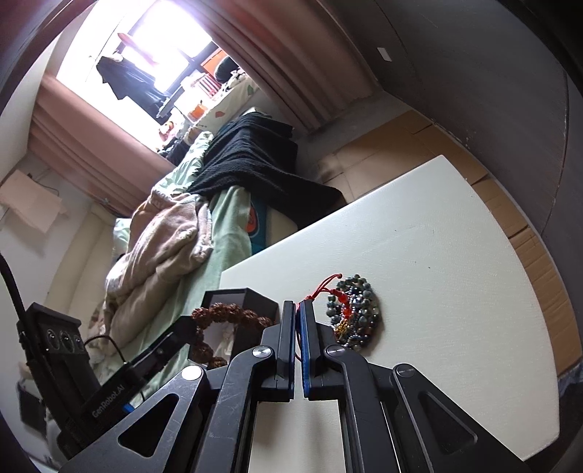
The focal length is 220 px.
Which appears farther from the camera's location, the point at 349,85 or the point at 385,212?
the point at 349,85

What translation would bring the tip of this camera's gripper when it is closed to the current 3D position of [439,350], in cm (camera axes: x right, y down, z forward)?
(12.4, 5.0, 2.1)

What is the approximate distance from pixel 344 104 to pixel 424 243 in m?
1.47

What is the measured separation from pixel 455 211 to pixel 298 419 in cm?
28.1

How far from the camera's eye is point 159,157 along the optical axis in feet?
4.95

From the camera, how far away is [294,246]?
0.33 metres

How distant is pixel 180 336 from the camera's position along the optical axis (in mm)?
146

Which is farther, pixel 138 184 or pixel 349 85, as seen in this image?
pixel 138 184

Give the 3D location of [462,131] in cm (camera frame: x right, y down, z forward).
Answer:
(64.7, -46.0, 59.2)

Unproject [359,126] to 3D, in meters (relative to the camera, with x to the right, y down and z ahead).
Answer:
(0.392, -0.745, 1.168)

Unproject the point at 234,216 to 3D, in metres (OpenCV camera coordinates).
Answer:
(-0.162, -0.092, 0.590)

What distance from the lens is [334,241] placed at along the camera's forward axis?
0.29 metres

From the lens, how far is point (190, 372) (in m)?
0.06

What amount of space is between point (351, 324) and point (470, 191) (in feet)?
0.65

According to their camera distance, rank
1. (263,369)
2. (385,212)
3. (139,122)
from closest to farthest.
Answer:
(263,369)
(385,212)
(139,122)

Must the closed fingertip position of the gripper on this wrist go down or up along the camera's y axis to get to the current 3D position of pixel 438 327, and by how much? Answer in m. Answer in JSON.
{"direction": "down", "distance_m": 0.032}

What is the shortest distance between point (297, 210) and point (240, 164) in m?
0.28

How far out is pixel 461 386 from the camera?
12.0cm

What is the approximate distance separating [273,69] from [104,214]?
2127 millimetres

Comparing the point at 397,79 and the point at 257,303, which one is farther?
the point at 397,79

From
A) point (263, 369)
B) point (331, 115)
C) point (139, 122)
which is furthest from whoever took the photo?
point (139, 122)

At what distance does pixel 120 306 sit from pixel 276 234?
2.213ft

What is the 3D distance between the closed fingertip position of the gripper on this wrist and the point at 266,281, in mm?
213

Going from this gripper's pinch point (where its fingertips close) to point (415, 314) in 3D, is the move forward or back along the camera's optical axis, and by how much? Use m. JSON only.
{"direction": "forward", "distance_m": 0.053}

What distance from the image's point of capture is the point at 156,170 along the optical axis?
154.0 centimetres

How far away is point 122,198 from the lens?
5.572 feet

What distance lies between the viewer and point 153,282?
52.2cm
